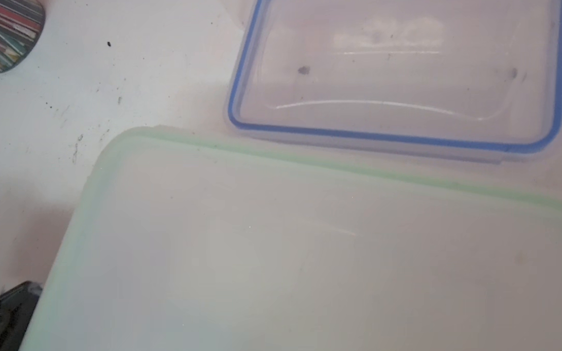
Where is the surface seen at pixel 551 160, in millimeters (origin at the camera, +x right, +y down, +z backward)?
(125, -6, -160)

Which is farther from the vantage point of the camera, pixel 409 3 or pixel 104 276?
pixel 409 3

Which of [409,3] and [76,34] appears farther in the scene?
[76,34]

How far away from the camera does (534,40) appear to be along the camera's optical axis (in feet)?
0.59

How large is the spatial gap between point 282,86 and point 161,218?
122 mm

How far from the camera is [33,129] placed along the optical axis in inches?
12.18

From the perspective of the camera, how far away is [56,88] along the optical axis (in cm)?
31.7

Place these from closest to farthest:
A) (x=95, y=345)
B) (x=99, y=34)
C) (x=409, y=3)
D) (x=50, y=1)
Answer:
(x=95, y=345), (x=409, y=3), (x=99, y=34), (x=50, y=1)

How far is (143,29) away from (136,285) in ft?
0.76

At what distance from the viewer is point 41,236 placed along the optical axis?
0.26m

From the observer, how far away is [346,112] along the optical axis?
20.5 cm

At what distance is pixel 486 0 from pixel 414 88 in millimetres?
61

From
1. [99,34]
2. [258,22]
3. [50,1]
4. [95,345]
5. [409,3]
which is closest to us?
[95,345]

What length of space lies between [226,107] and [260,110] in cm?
2.7

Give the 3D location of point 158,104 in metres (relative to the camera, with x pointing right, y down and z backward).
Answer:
(-0.092, -0.049, -0.264)

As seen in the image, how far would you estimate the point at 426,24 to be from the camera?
0.677 ft

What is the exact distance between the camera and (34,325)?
0.480 feet

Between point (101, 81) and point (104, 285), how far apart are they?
210 millimetres

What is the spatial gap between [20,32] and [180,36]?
0.18 meters

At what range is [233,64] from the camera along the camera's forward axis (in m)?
0.25

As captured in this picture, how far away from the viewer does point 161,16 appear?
0.30m

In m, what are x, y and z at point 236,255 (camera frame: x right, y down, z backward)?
(-0.018, 0.030, -0.136)

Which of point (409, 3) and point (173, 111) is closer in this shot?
point (409, 3)
